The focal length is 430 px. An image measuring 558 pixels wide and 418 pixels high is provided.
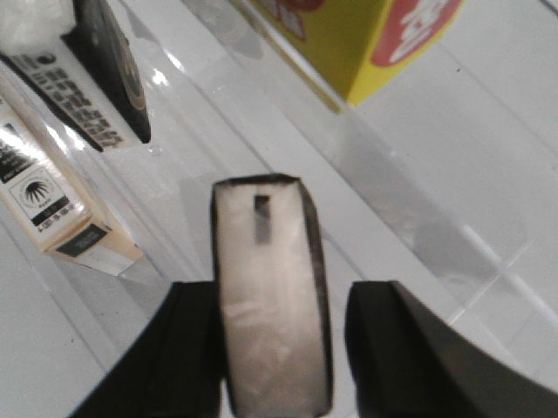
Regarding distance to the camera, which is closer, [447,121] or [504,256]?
[504,256]

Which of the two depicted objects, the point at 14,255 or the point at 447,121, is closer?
the point at 14,255

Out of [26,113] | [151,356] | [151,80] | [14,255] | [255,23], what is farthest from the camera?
[151,80]

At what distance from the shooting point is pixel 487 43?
11.69 inches

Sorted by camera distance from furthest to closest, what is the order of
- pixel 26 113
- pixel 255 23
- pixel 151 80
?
1. pixel 151 80
2. pixel 26 113
3. pixel 255 23

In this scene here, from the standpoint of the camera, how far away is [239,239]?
0.324 ft

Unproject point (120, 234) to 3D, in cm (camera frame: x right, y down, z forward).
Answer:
(-7.1, 1.6, 19.6)

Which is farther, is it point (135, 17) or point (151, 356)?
point (135, 17)

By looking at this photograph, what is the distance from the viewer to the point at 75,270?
240 mm

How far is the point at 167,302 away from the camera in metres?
0.103

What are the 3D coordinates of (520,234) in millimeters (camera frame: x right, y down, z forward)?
(147, 22, 262)

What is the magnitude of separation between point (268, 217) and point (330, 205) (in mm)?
163

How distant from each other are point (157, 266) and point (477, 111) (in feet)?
0.736

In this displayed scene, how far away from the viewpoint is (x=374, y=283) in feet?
0.363

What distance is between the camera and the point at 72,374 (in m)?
0.227

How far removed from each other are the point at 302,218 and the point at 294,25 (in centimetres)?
4.6

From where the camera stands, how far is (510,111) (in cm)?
28.5

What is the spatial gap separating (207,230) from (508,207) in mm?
184

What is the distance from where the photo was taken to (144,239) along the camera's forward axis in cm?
24.4

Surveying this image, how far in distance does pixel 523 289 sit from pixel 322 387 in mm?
209

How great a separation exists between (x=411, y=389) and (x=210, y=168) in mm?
201

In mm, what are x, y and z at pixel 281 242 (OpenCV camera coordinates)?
(1, 10, 99)

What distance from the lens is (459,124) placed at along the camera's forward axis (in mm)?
280
